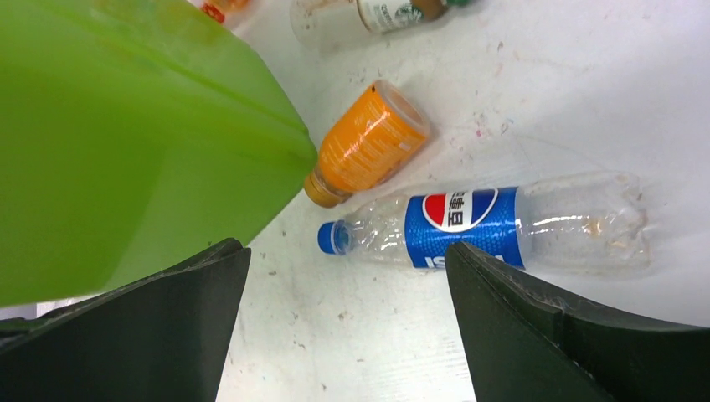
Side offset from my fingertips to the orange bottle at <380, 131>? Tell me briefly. Probably 0.025 m right.
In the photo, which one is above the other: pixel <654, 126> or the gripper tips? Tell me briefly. Pixel <654, 126> appears above the gripper tips in the photo.
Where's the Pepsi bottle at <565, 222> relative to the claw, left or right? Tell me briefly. Looks like right.
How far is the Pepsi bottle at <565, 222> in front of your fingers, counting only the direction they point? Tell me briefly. It's 0.053 m.
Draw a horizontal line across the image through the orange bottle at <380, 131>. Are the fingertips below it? Yes.
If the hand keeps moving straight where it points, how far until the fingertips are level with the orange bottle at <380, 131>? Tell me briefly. 0.136 m from the fingertips.
